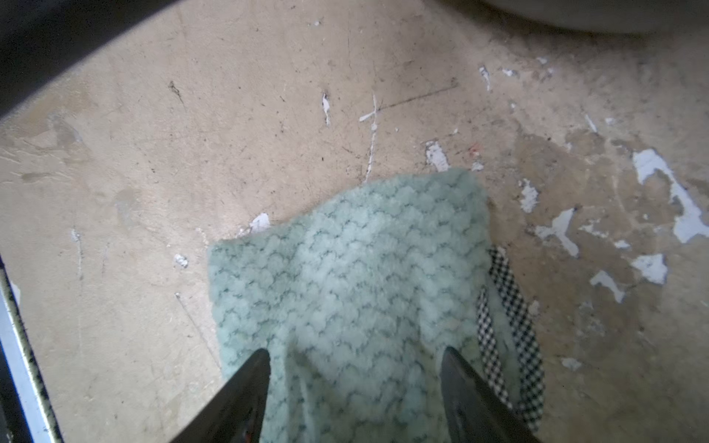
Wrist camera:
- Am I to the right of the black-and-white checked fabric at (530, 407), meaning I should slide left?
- no
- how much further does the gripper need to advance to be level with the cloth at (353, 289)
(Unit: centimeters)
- about 2.1 cm
